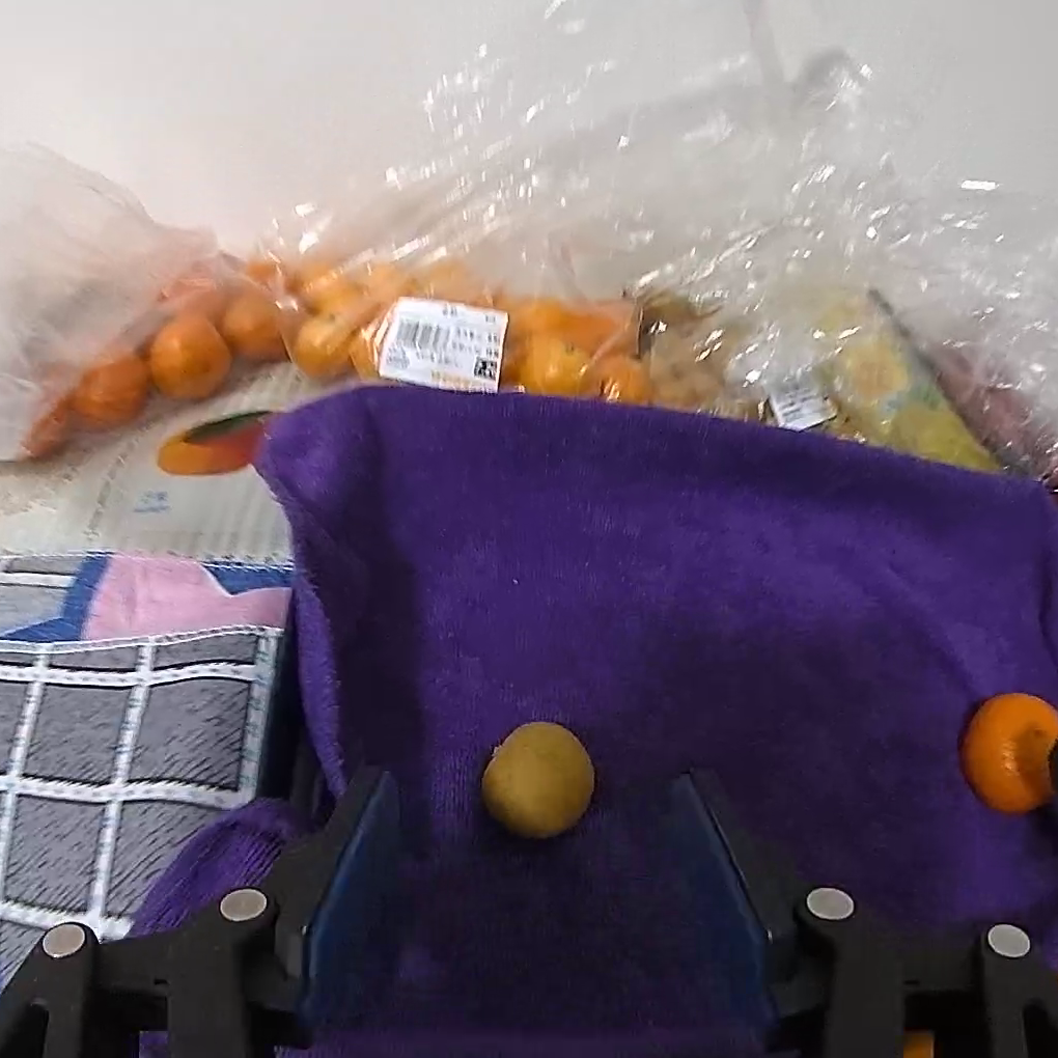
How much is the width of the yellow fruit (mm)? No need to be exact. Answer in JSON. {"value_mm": 27}
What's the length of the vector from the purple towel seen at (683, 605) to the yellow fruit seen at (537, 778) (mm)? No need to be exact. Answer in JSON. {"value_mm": 91}
